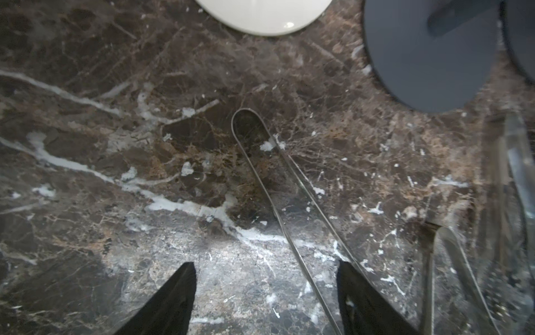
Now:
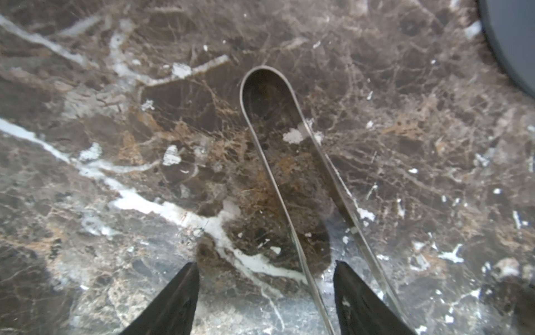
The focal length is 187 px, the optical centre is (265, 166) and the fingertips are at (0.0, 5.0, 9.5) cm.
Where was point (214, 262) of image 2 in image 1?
[223, 237]
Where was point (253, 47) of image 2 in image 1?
[234, 92]
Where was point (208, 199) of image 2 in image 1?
[215, 195]
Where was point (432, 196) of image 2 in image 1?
[358, 173]
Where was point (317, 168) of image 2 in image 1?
[284, 165]
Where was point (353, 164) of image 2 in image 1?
[307, 160]
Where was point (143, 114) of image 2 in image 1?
[164, 143]
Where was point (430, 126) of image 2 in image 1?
[350, 130]
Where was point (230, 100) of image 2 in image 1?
[223, 128]
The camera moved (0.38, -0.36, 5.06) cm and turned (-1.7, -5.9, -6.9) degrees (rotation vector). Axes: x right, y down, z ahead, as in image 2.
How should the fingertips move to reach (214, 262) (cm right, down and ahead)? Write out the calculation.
In image 1: (223, 237)
Lens distortion: small
Without the rotation = (223, 237) rotated by (1.7, 5.9, 6.9) degrees = (236, 225)
Parallax in y = 225 − 262 = -37 px
Pixels from centre = 225 − 166 = 59 px
Depth = (focal length × move down − pixels from centre × move ahead) / parallax = (187 × (-0.36) − 59 × 5.06) / (-37) = (-67.32 − 298.54) / (-37) = -365.86 / (-37) = 9.9 cm
Right of the camera ≈ -2.7 cm
Down from the camera ≈ 4.7 cm
Offset = (right, down, depth) − fingertips = (-2.7, 4.7, 9.9) − (0.0, 5.0, 9.5) = (-2.7, -0.3, 0.4) cm
Is that point where the fingertips would close? maybe
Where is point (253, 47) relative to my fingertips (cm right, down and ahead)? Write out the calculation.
In image 1: (234, 92)
Lens distortion: small
Without the rotation = (234, 92) rotated by (1.7, 5.9, 6.9) degrees = (263, 84)
Parallax in y = 84 − 47 = 37 px
Pixels from centre = 84 − 166 = -82 px
Depth = (focal length × move down − pixels from centre × move ahead) / parallax = (187 × (-0.36) − (-82) × 5.06) / 37 = (-67.32 − (-414.92)) / 37 = 347.6 / 37 = 9.4 cm
Right of the camera ≈ -0.6 cm
Down from the camera ≈ -5.6 cm
Offset = (right, down, depth) − fingertips = (-0.6, -5.6, 9.4) − (0.0, 5.0, 9.5) = (-0.6, -10.6, -0.1) cm
Is that point where the fingertips would close? no
